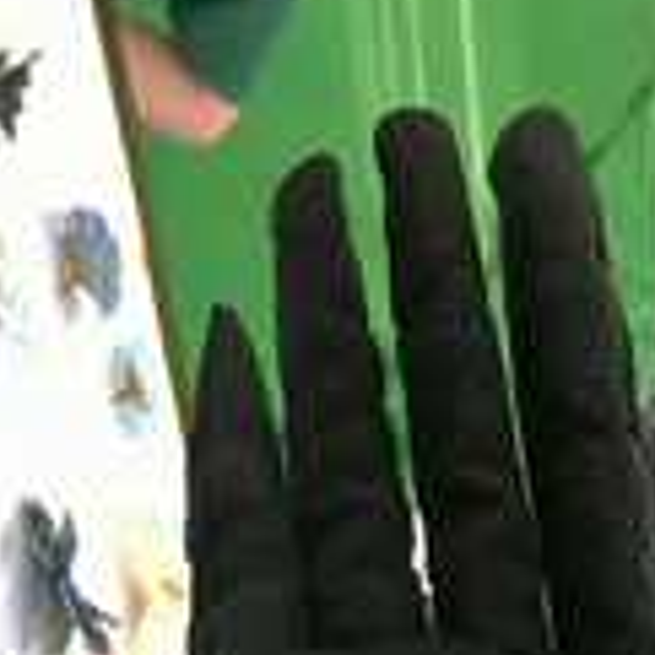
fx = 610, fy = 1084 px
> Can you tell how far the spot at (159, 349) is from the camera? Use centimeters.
~41.5 centimeters
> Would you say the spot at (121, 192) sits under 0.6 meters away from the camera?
yes
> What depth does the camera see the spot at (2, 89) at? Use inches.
~10.9 inches
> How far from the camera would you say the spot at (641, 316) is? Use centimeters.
~125.6 centimeters
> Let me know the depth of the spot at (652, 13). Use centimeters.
~115.1 centimeters
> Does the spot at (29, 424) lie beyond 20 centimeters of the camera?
yes
